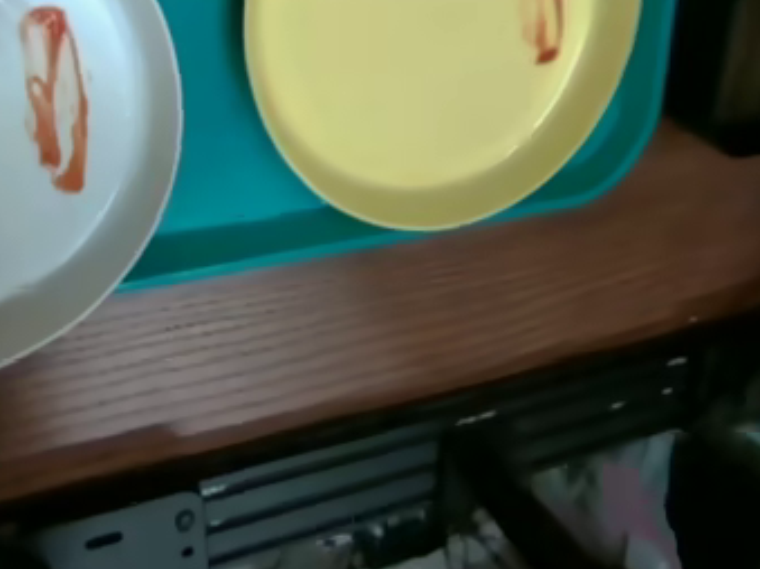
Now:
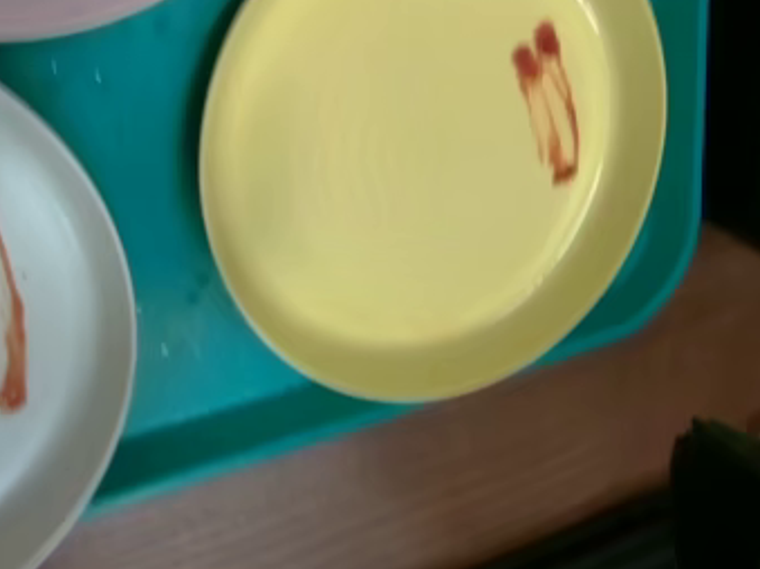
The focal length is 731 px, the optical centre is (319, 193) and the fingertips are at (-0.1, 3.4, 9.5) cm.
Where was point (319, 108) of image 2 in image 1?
out of view
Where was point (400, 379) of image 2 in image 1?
[393, 212]
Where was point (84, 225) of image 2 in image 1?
[146, 42]
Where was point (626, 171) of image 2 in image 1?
[599, 60]
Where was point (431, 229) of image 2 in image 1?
[428, 89]
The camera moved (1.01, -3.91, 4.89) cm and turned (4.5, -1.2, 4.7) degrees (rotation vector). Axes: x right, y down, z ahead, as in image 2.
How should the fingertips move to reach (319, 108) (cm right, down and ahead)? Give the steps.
Same point in image 1: out of view, so can't triangulate
Depth ≈ 25.0 cm
Right of the camera = (x - centre x) × depth / focal length = (319 - 319) × 25.0 / 731 = 0.0 cm
Down from the camera = (y - centre y) × depth / focal length = (108 - 193) × 25.0 / 731 = -2.9 cm
From the fingertips = (right, down, depth) - fingertips = (0.0, -2.9, 25.0) - (-0.1, 3.4, 9.5) = (0.1, -6.3, 15.5) cm
Is that point where the fingertips would close? no
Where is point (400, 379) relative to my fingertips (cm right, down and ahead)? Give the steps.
Same point in image 1: (393, 212)
Lens distortion: small
Without the rotation = (393, 212) rotated by (-4.5, 1.2, -4.7) degrees = (413, 263)
Parallax in y = 263 - 379 = -116 px
Pixels from centre = 263 - 193 = 70 px
Depth = (focal length × move down - pixels from centre × move ahead) / parallax = (731 × (-3.91) - 70 × 4.89) / (-116) = (-2858.21 - 342.3) / (-116) = -3200.51 / (-116) = 27.6 cm
Right of the camera = (x - centre x) × depth / focal length = (400 - 319) × 27.6 / 731 = 3.1 cm
Down from the camera = (y - centre y) × depth / focal length = (379 - 193) × 27.6 / 731 = 7.0 cm
From the fingertips = (right, down, depth) - fingertips = (3.1, 7.0, 27.6) - (-0.1, 3.4, 9.5) = (3.2, 3.6, 18.1) cm
Is that point where the fingertips would close? no
